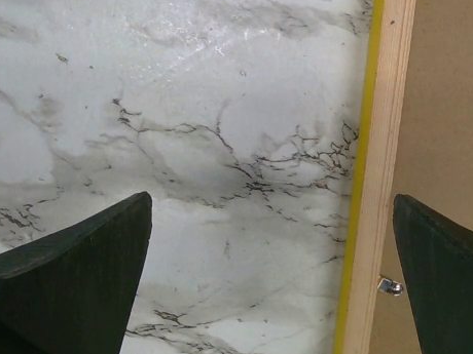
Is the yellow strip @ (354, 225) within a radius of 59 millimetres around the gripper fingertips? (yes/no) no
